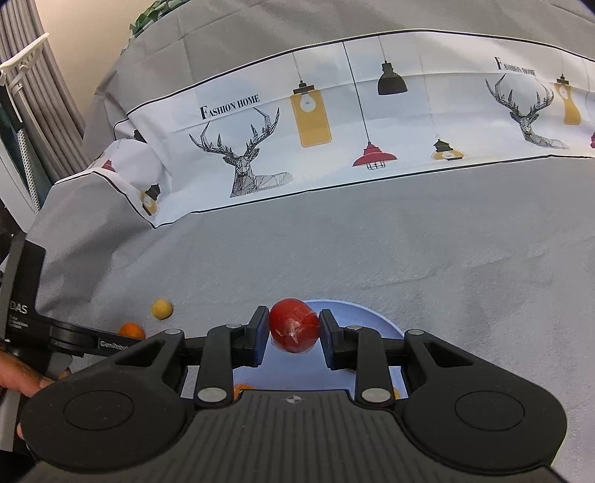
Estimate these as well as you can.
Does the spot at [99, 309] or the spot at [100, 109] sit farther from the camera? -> The spot at [100, 109]
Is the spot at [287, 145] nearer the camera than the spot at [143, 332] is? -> No
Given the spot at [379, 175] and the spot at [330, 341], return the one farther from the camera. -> The spot at [379, 175]
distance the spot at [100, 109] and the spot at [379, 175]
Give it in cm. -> Approx. 71.2 centimeters
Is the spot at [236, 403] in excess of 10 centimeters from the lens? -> No
